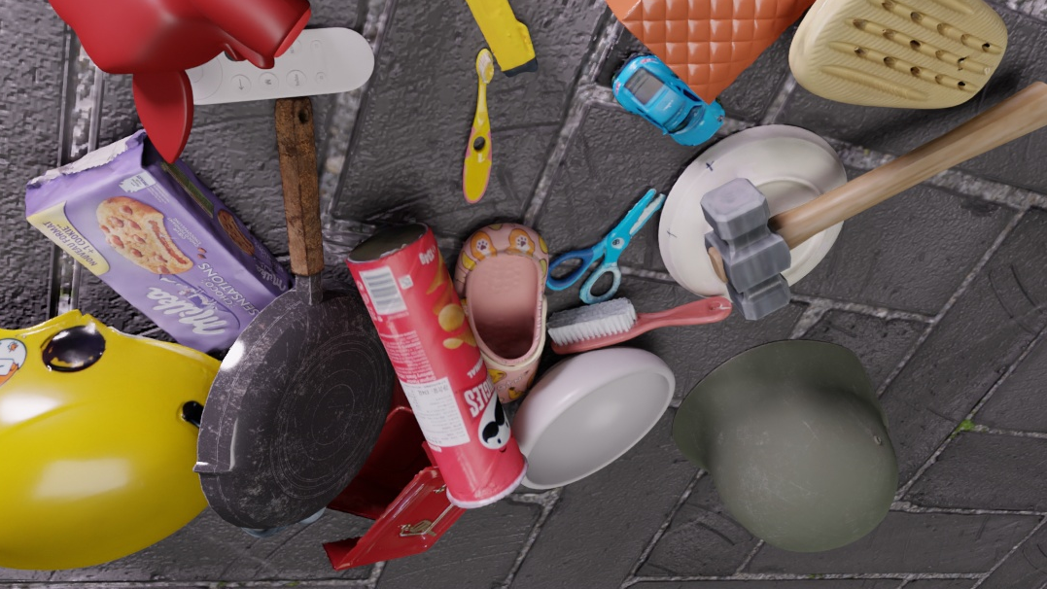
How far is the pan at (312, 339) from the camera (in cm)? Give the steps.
Edges: (310, 102), (214, 511)
Actual span across the view ≈ 31.9 cm
Apparent span = √((310 − 214)² + (511 − 102)²) = 420 px
Focal length ≈ 890 px
Depth = focal length × actual span ÷ apparent span = 890 × 31.9 ÷ 420 = 67.6 cm
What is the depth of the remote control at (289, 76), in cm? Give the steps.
Edges: (188, 75), (374, 55)
Actual span across the view ≈ 12.5 cm
Apparent span = √((374 − 188)² + (75 − 55)²) = 187 px
Depth = focal length × actual span ÷ apparent span = 890 × 12.5 ÷ 187 = 59.5 cm
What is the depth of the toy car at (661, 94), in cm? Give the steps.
Edges: (621, 67), (712, 136)
Actual span across the view ≈ 8.9 cm
Apparent span = √((712 − 621)² + (136 − 67)²) = 114 px
Depth = focal length × actual span ÷ apparent span = 890 × 8.9 ÷ 114 = 69.5 cm
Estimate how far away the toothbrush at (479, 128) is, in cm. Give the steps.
Edges: (487, 48), (474, 203)
Actual span across the view ≈ 11.9 cm
Apparent span = √((487 − 474)² + (203 − 48)²) = 156 px
Depth = focal length × actual span ÷ apparent span = 890 × 11.9 ÷ 156 = 67.9 cm
